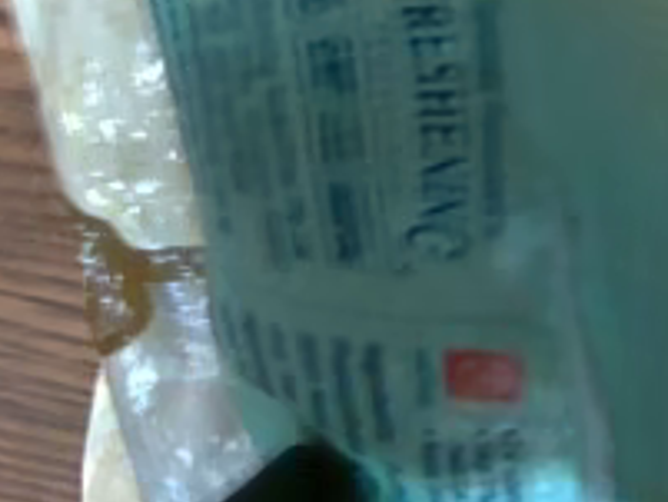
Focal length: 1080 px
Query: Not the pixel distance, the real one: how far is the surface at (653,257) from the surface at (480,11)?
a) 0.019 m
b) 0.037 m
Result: a
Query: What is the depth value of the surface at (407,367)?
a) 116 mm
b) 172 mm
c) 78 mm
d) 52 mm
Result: c
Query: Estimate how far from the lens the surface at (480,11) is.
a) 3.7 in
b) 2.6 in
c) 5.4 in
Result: b
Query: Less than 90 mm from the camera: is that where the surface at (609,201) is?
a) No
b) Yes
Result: b
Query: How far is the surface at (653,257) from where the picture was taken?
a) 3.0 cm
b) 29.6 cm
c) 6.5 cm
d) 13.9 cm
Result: c
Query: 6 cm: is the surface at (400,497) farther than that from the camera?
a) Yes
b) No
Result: a
